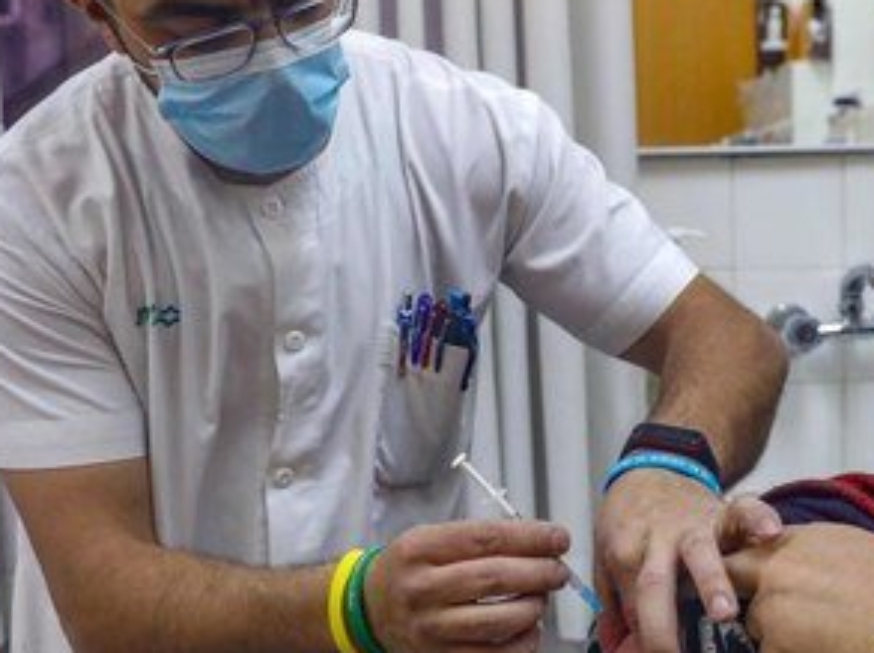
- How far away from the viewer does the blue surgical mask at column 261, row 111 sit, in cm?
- Estimated at 94.2 centimetres.
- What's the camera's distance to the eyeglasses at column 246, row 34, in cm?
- That's 90.8 centimetres.
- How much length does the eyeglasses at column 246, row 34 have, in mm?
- It measures roughly 125 millimetres.
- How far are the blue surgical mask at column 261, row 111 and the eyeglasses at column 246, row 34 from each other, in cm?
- Close to 5.2 centimetres.
